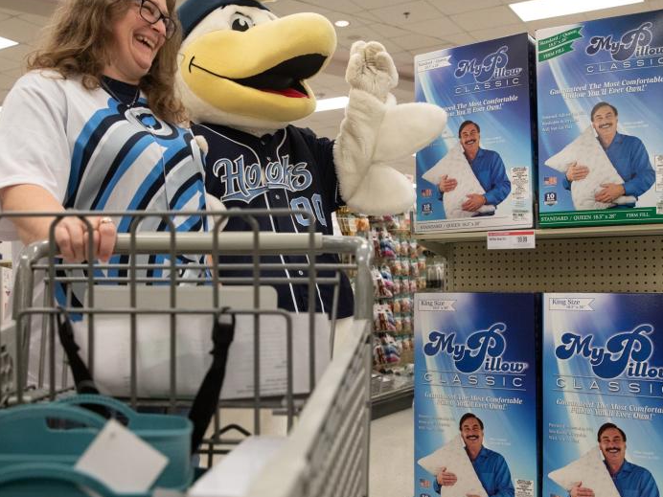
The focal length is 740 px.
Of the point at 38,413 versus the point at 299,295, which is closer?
the point at 38,413

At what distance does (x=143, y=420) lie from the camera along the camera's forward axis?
771mm

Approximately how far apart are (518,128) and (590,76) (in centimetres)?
25

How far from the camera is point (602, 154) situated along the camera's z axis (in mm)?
2212

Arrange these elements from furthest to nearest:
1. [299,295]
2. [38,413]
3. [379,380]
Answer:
1. [379,380]
2. [299,295]
3. [38,413]

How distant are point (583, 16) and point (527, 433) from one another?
645 centimetres

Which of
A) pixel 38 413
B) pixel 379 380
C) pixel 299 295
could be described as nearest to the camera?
pixel 38 413

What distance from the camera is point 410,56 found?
29.6ft

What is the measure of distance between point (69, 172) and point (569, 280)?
1.80 m

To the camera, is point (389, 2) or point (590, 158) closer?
point (590, 158)

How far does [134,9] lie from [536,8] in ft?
21.8

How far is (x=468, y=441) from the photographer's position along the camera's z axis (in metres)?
2.36

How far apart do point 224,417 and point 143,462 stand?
69 centimetres

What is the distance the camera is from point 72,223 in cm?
96

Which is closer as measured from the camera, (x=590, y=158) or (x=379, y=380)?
(x=590, y=158)

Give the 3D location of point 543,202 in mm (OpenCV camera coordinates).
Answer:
(655, -142, 2316)

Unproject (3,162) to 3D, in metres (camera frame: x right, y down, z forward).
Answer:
(-0.57, -0.15, 1.27)

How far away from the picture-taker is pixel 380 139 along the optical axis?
233 centimetres

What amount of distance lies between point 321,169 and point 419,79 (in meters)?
0.47

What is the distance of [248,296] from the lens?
36.2 inches

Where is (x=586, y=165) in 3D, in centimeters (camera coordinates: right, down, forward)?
(76, -25, 224)

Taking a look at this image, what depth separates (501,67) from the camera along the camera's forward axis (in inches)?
92.8

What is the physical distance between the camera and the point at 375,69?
228 cm
